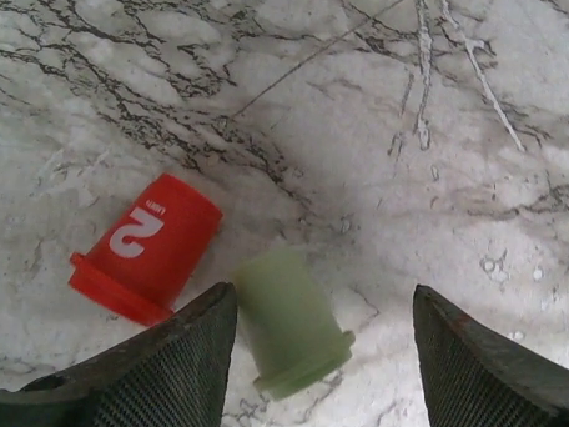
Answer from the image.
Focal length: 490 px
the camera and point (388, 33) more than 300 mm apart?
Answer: No.
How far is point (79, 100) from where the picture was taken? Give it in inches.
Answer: 6.8 in.
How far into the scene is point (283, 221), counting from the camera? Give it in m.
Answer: 0.176 m.
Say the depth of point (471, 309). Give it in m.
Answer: 0.180 m.
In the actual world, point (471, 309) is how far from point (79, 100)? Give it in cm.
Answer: 15.9 cm.
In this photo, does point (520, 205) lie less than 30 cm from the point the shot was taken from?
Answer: Yes.
